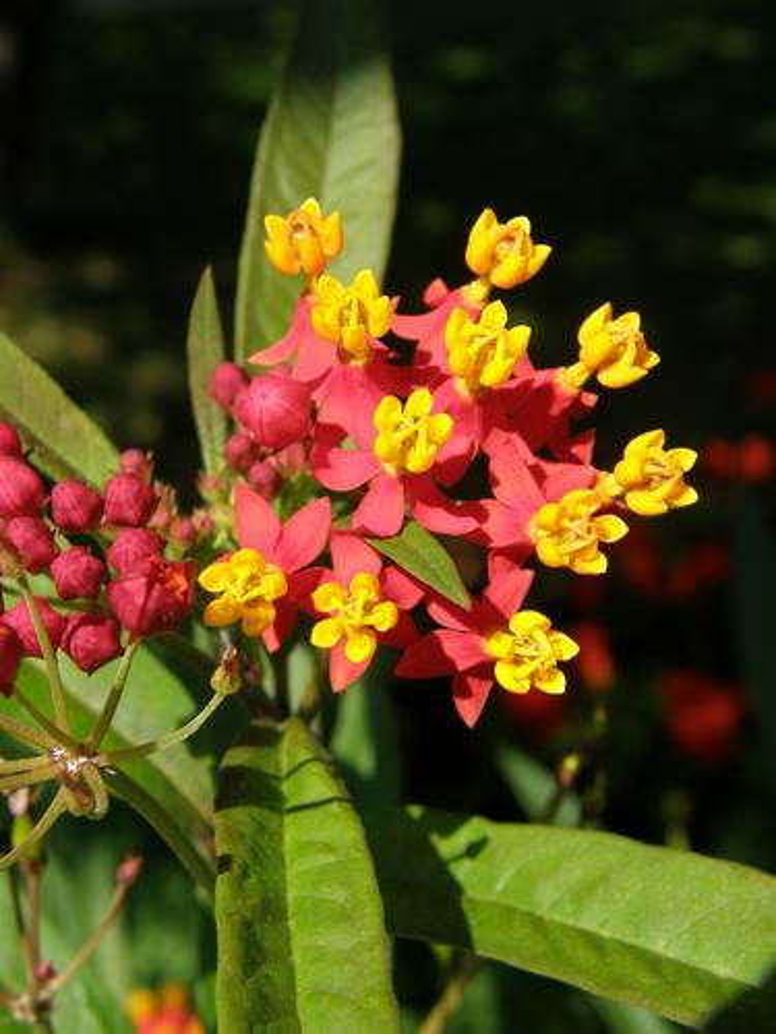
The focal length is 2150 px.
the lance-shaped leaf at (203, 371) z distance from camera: 19.1 cm
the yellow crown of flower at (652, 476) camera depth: 17.3 cm
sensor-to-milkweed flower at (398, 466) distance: 16.6 cm
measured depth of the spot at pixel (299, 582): 16.9 cm
